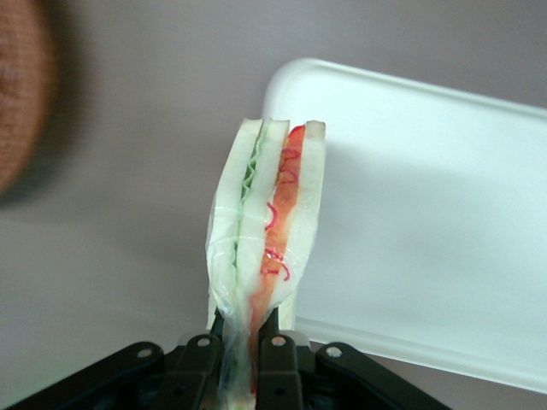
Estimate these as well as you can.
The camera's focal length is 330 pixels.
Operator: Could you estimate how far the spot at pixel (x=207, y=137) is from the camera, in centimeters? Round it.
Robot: about 29 cm
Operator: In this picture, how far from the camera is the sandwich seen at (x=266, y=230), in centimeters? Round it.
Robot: about 14 cm
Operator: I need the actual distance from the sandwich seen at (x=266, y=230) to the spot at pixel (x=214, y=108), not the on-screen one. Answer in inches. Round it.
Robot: about 7 in
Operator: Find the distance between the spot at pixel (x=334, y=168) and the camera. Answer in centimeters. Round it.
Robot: about 29 cm
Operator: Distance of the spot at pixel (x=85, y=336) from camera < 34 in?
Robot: yes
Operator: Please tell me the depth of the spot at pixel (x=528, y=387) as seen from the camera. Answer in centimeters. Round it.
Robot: about 35 cm
